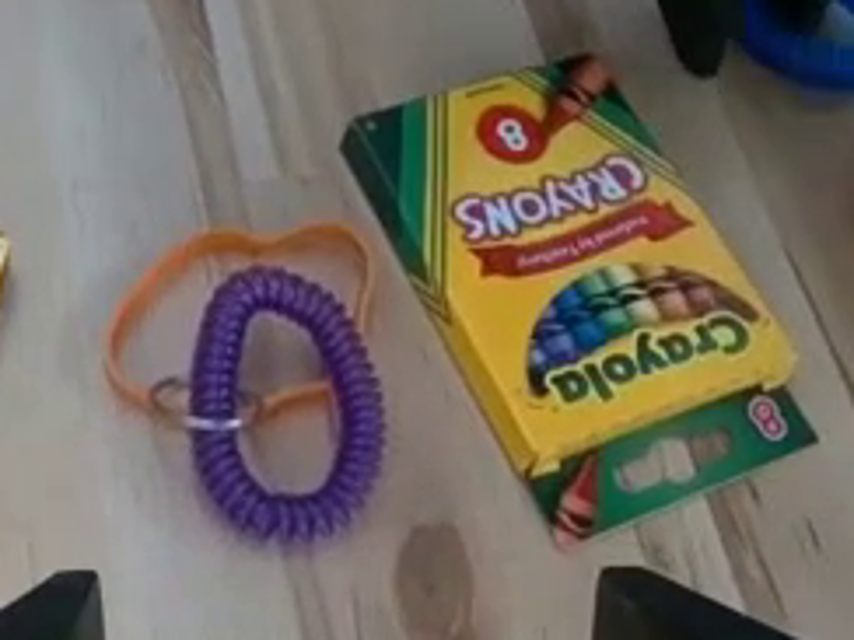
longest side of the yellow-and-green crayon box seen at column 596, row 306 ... 4.4 in
